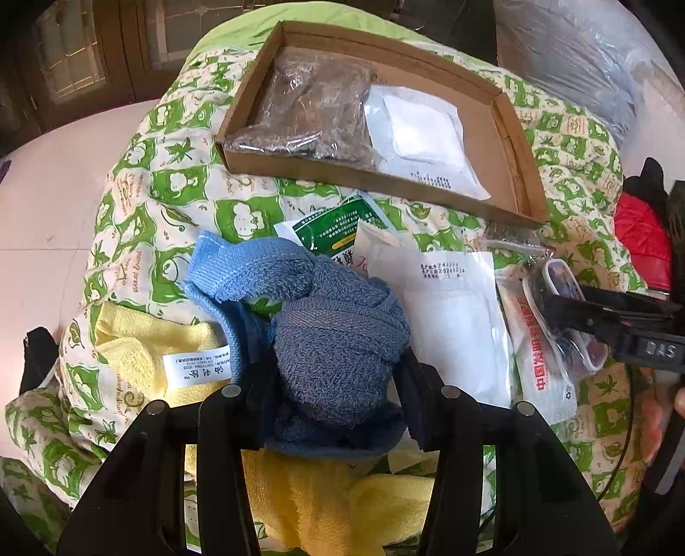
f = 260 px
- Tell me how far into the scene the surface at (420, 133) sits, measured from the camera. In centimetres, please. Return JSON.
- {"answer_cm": 20.6}
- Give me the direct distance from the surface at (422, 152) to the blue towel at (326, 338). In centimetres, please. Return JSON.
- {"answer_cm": 19.0}
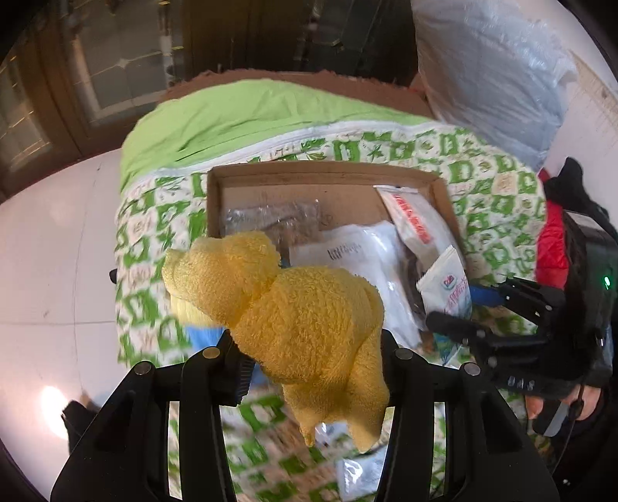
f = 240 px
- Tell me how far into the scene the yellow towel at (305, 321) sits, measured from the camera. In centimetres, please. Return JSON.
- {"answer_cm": 7.7}
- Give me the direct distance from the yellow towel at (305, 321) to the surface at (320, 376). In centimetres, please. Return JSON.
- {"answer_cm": 2.2}
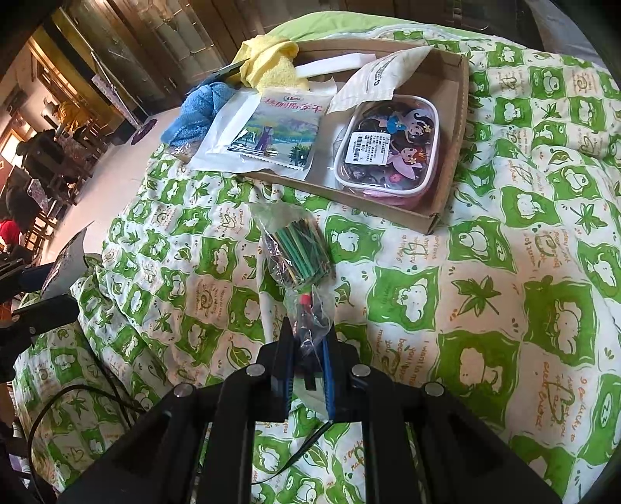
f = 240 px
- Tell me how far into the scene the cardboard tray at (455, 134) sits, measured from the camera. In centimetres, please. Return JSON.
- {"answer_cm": 14.5}
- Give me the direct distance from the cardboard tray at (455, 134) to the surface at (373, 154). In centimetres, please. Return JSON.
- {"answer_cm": 7.4}
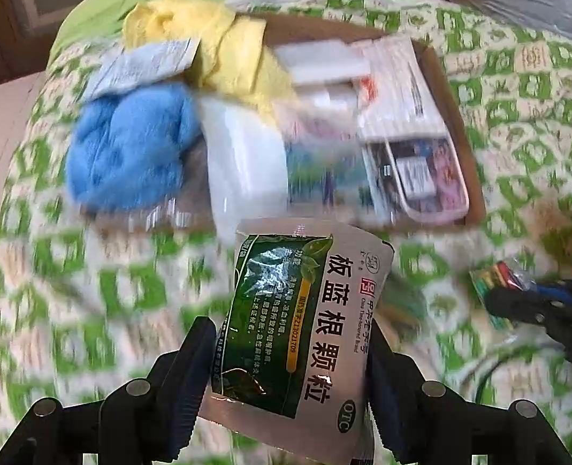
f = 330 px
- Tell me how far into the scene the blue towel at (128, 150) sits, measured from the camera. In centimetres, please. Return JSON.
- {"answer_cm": 18.3}
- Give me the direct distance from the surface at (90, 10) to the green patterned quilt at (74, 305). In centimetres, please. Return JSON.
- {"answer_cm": 37.0}
